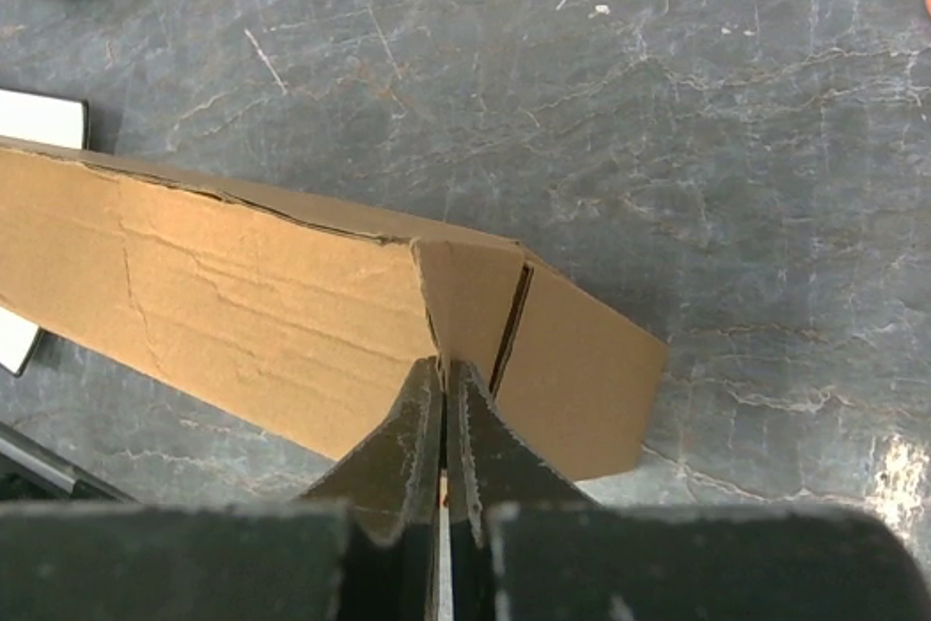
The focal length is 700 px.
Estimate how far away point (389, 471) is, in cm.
8.7
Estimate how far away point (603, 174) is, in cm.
34.4
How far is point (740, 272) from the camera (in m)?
0.31
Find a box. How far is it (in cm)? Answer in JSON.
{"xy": [288, 307], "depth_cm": 18.0}
